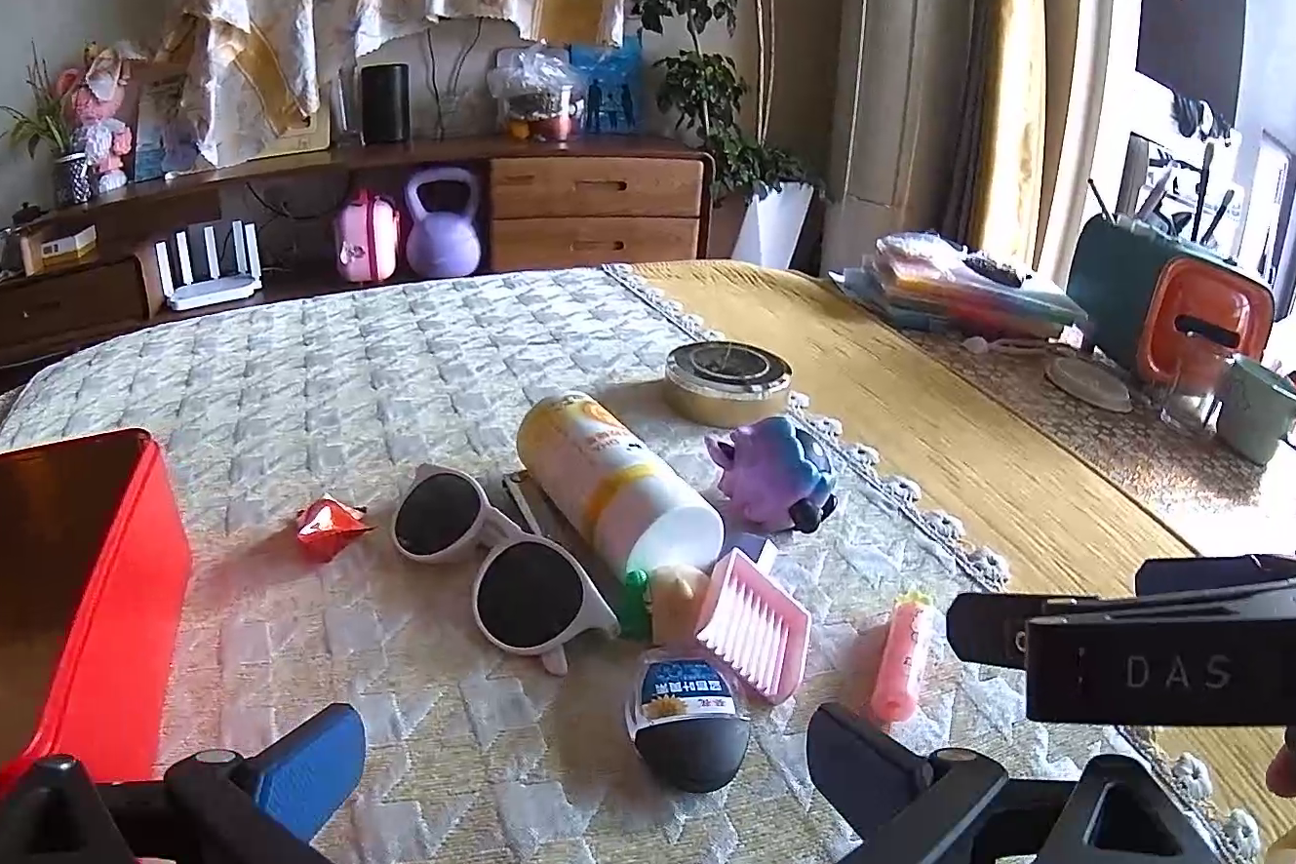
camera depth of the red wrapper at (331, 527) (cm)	28.4
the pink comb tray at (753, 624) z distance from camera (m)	0.255
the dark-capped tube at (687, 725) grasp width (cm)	4.0
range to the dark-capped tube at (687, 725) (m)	0.215
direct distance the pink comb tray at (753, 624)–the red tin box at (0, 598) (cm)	33.6
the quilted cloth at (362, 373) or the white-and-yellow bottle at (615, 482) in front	white-and-yellow bottle
